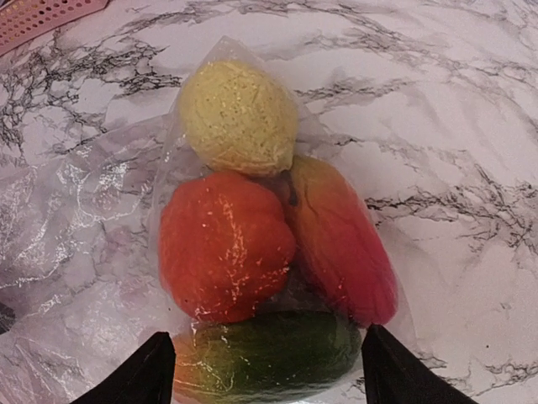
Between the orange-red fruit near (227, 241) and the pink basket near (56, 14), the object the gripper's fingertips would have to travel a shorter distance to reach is the orange-red fruit.
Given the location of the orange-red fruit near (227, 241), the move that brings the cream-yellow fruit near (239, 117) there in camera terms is 0.005 meters to the left, 0.061 meters down and 0.012 meters back.
